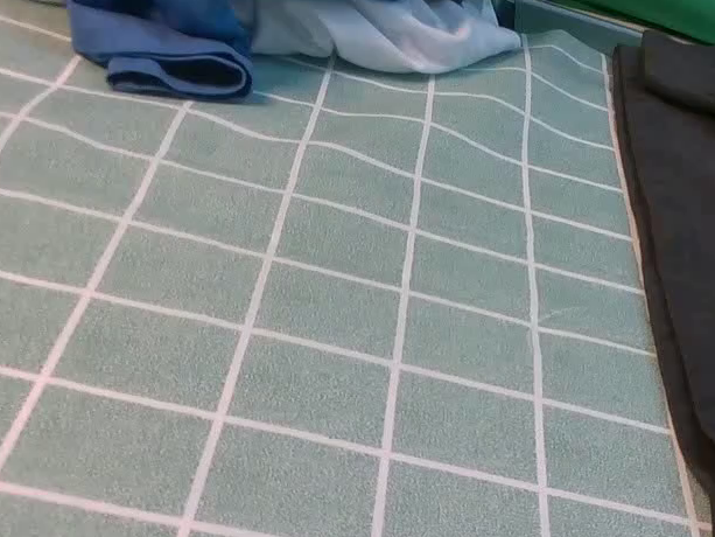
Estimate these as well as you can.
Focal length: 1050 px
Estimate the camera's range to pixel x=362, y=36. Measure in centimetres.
48.5 cm

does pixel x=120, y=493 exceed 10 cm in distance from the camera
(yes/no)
yes

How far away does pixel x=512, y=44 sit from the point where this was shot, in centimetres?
54.6 cm

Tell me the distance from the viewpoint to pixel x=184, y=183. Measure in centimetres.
39.1 cm

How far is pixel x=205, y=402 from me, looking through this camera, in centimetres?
30.7 cm

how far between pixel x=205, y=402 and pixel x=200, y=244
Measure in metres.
0.075 m

